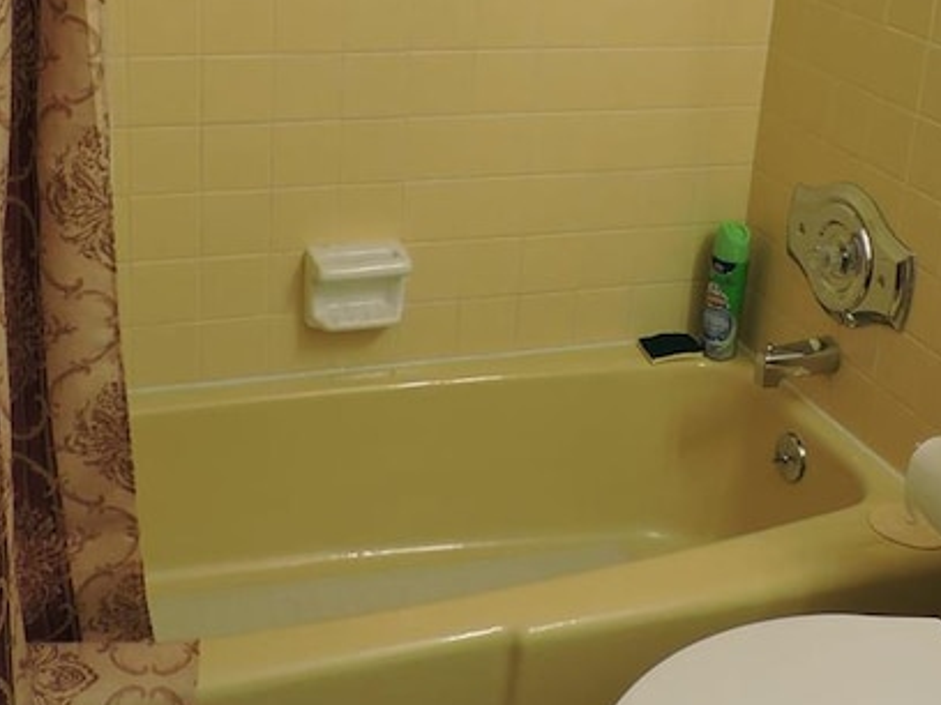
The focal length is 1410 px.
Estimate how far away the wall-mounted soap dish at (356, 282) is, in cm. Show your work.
Endpoints: (301, 288), (407, 288)
Actual size ≈ 16.8 cm
Size in the image = 407 - 301 = 106 px
Depth = focal length × actual size / size in the image = 1410 × 16.8 / 106 = 223.5 cm
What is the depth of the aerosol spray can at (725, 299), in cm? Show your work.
Endpoints: (734, 220), (715, 361)
Actual size ≈ 24.2 cm
Size in the image = √((734 - 715)² + (361 - 220)²) = 142 px
Depth = focal length × actual size / size in the image = 1410 × 24.2 / 142 = 240.3 cm
